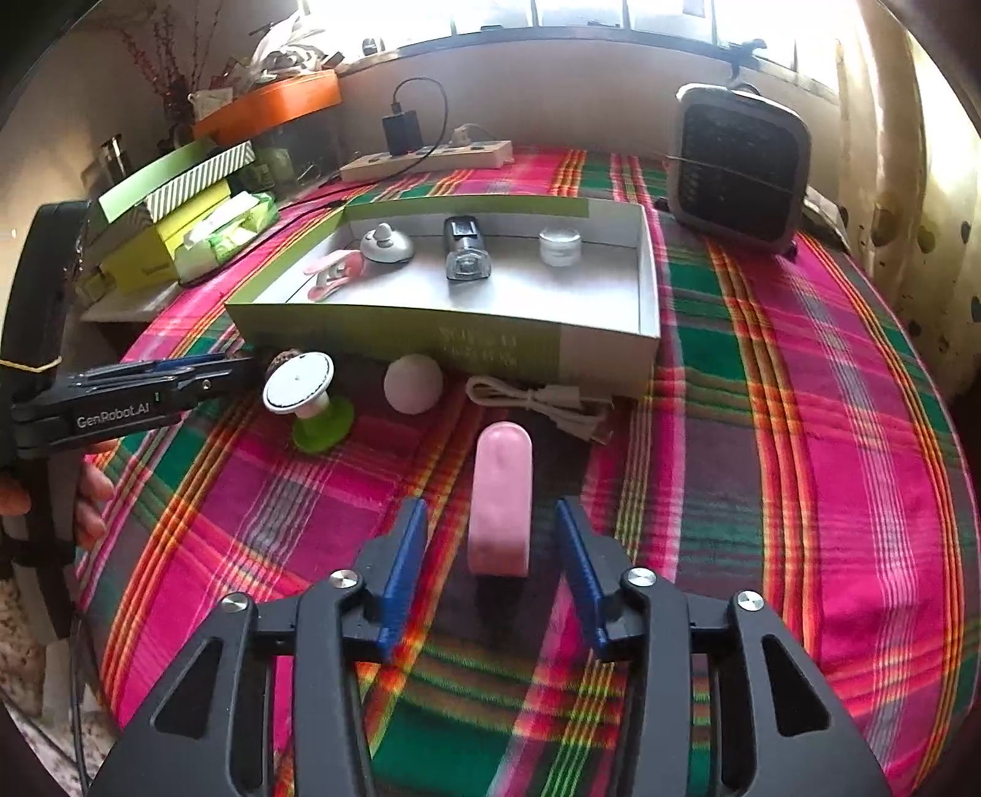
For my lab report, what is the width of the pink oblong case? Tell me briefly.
Just about 18 mm.
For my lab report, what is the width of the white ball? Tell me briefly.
Just about 25 mm.
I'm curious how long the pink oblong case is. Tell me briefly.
Best guess, 49 mm.
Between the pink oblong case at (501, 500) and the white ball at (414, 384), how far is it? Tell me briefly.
66 mm or so.
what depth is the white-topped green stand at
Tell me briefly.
137 mm, roughly.
